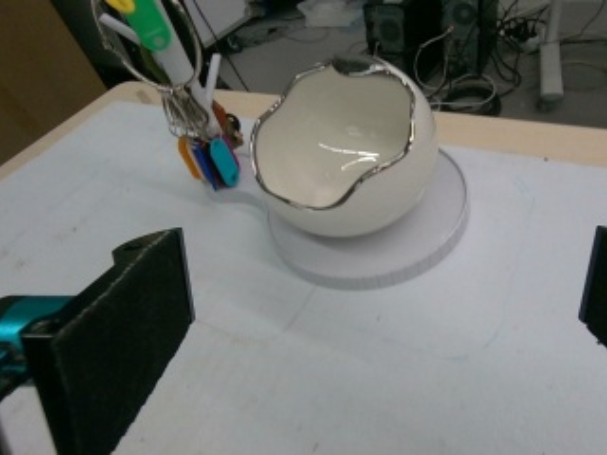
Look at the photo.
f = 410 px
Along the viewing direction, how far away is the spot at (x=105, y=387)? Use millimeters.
65 millimeters
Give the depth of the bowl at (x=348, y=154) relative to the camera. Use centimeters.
34.4 centimeters
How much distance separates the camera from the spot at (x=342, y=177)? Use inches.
13.7 inches
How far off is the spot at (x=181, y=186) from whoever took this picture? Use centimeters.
44.2 centimeters
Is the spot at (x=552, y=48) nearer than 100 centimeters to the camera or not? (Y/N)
N
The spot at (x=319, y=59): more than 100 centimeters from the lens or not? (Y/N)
Y
